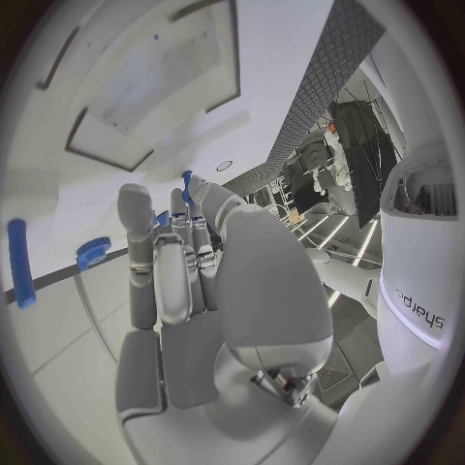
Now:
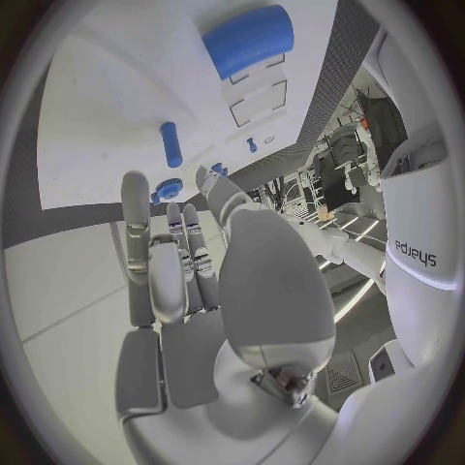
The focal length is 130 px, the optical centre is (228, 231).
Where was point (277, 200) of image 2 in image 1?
hidden
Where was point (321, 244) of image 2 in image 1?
hidden
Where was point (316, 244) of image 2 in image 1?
hidden
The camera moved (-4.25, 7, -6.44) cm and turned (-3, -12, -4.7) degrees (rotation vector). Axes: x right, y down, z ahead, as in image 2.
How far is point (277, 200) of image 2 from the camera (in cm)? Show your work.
In image 1: hidden, so can't triangulate
Depth ~ 82.4 cm
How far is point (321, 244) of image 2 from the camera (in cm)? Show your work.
In image 1: hidden, so can't triangulate
Depth ~ 38.6 cm
